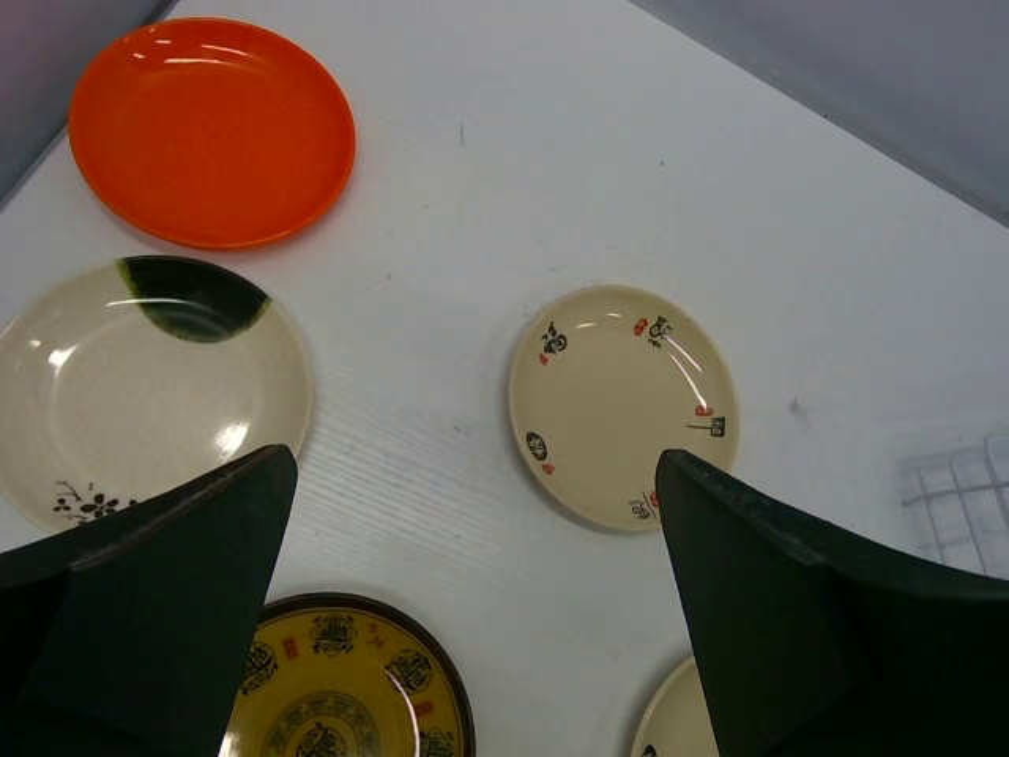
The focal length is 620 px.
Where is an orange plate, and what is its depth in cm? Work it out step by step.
Pixel: (212, 130)
Edge pixels: (70, 134), (353, 134)
Apparent size = 353 − 70 = 283 px
Physical size ≈ 15.0 cm
Depth = focal length × physical size / apparent size = 620 × 15.0 / 283 = 32.9 cm
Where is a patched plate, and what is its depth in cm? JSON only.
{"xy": [344, 678], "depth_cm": 30.2}
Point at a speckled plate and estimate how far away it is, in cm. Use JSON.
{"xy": [673, 729], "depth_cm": 33.8}
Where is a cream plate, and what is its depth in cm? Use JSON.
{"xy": [618, 382], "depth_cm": 38.5}
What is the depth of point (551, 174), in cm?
41.7
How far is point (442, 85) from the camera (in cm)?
41.3
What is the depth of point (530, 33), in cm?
44.5
